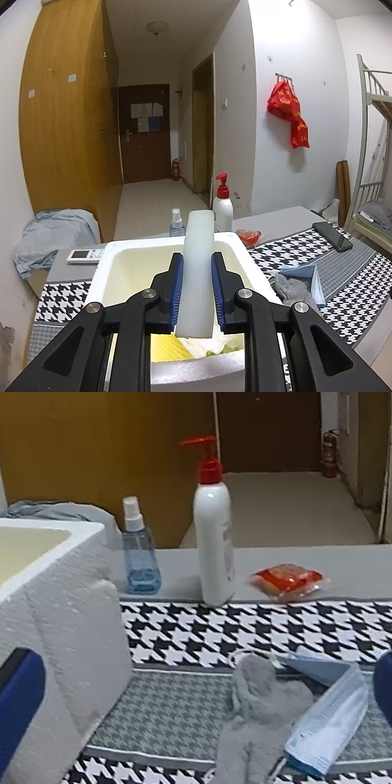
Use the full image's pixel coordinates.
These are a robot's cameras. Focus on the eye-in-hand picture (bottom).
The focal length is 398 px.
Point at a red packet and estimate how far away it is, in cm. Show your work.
Pixel: (289, 580)
Edge pixels: (257, 589), (322, 574)
Size in pixels = sqrt((322 - 257)^2 + (589 - 574)^2) = 67 px
Actual size: about 8.6 cm
Distance = focal length * actual size / size in pixels = 398 * 8.6 / 67 = 51.1 cm
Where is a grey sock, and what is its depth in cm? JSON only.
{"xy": [250, 739], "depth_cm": 28.5}
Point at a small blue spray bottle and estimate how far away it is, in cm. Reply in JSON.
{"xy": [138, 561], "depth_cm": 50.9}
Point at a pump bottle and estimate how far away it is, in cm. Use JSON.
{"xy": [215, 538], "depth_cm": 44.7}
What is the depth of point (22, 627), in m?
0.222
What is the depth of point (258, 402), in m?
3.733
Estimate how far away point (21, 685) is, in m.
0.091
